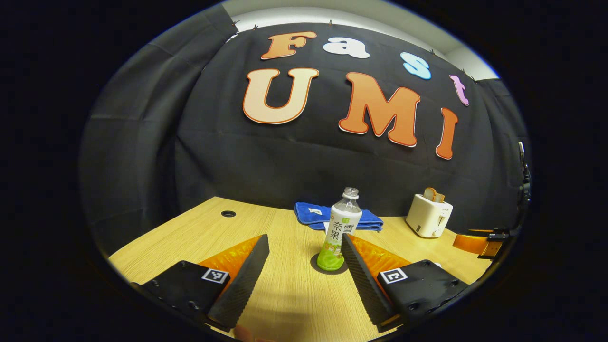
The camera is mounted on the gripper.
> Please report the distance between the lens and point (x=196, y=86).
48 cm
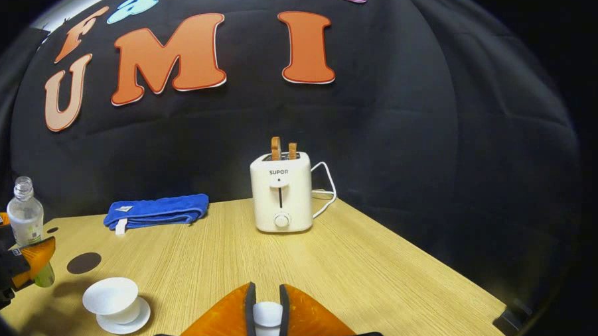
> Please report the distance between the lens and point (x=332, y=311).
21 cm
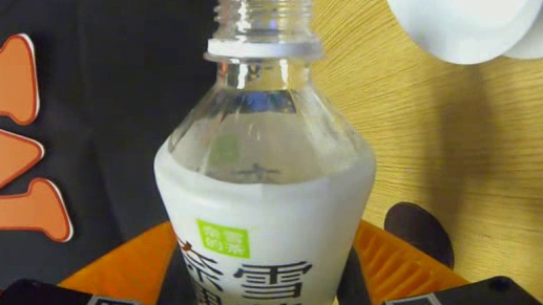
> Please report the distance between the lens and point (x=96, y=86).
46 cm
